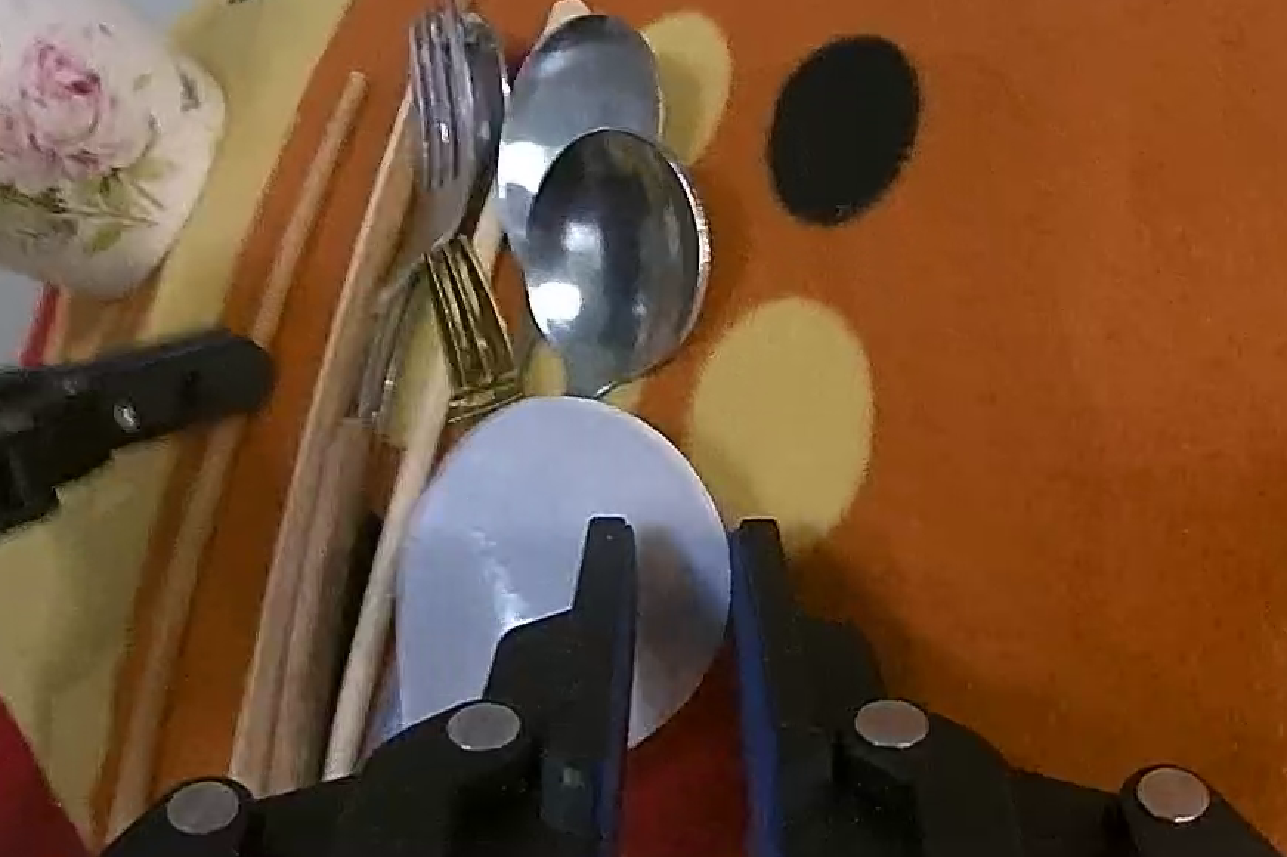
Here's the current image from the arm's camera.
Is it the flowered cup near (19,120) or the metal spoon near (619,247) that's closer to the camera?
The metal spoon.

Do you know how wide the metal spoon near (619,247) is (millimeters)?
32 millimeters.

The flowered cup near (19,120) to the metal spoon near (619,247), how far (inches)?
7.7 inches.

